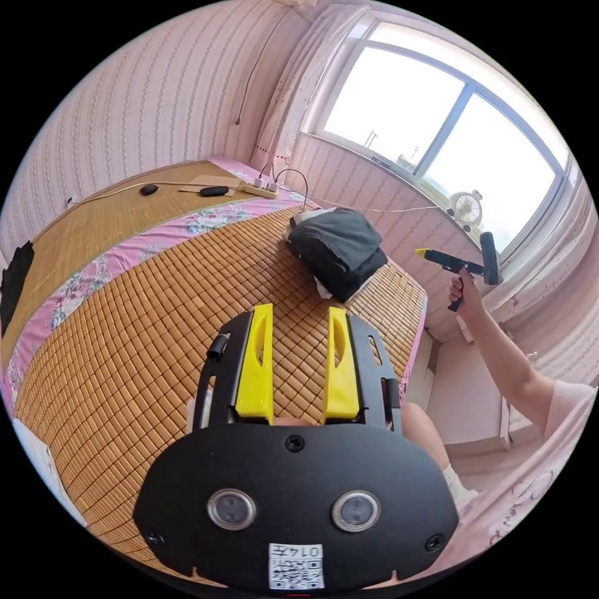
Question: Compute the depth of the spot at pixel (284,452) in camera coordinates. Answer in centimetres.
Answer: 4.3

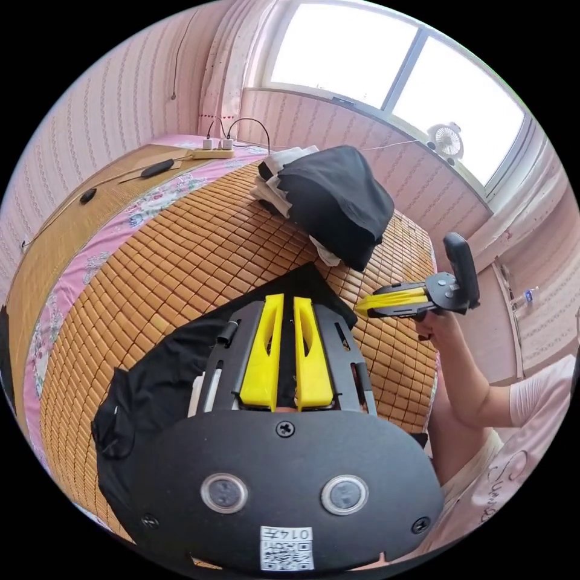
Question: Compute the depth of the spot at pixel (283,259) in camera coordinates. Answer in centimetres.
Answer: 36.7

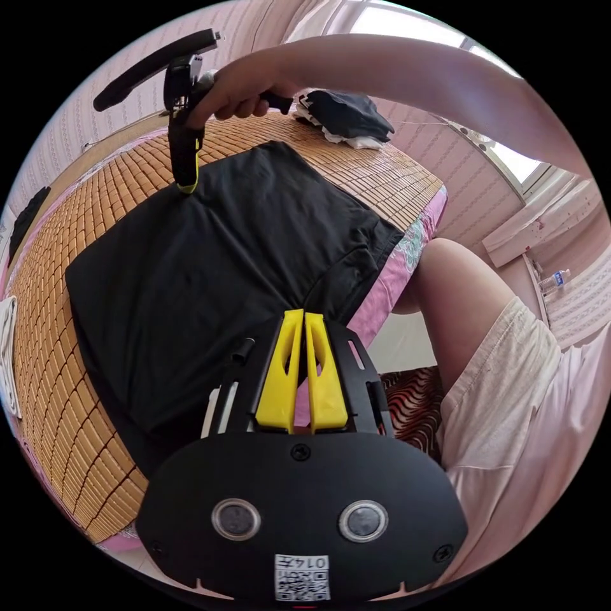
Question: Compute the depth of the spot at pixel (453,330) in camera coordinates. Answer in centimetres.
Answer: 25.0

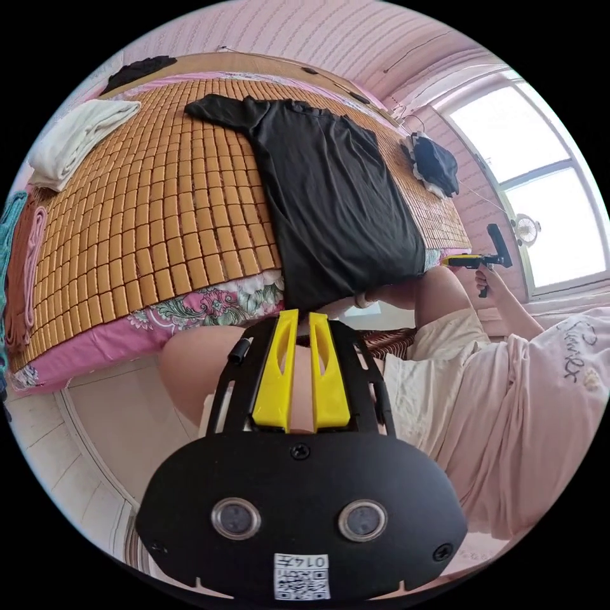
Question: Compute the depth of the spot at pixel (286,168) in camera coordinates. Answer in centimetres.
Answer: 31.2

